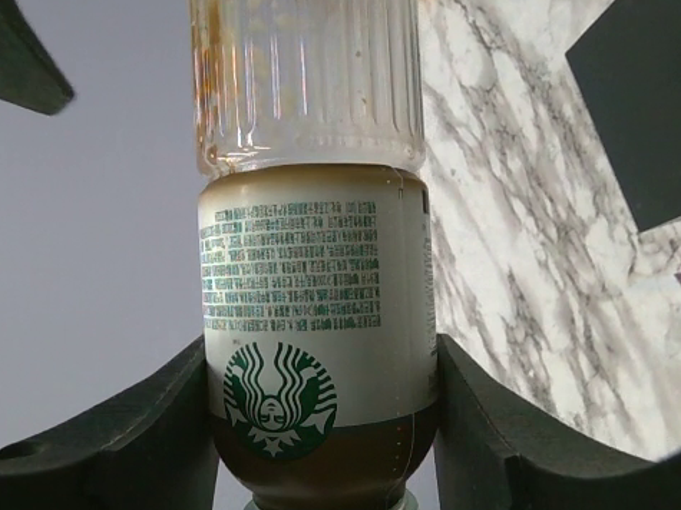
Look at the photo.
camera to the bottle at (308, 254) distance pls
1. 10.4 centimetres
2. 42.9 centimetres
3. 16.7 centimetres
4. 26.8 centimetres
1. 10.4 centimetres
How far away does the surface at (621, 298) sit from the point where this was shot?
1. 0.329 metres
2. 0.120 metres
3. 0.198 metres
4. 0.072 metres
1. 0.329 metres
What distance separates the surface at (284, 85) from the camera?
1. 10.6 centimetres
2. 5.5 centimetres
1. 10.6 centimetres
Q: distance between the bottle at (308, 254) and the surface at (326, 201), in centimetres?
1.0 centimetres
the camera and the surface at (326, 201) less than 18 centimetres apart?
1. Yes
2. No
1. Yes
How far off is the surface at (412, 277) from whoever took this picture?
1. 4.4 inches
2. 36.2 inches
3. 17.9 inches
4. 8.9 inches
1. 4.4 inches
